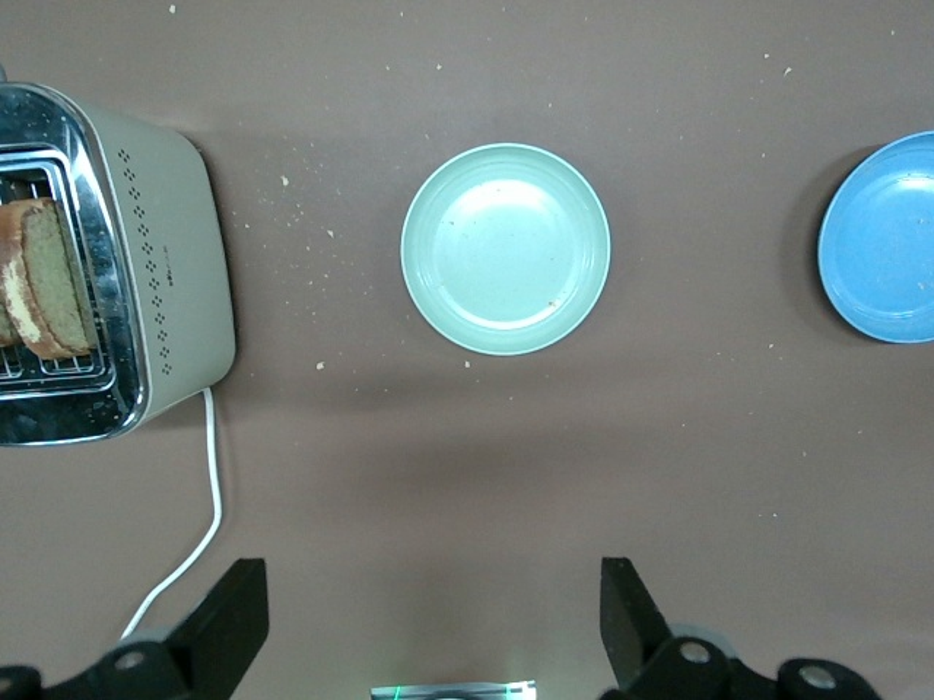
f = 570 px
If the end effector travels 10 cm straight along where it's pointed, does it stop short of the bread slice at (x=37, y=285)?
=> Yep
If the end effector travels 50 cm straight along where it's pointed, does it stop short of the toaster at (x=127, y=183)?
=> Nope
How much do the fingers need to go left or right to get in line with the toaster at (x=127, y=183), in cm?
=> Left: 23.6 cm
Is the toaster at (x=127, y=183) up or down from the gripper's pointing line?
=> Up
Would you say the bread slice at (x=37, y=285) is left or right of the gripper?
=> Left
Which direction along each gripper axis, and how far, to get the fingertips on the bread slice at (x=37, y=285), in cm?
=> Left: 26.2 cm, up: 9.0 cm, forward: 19.4 cm
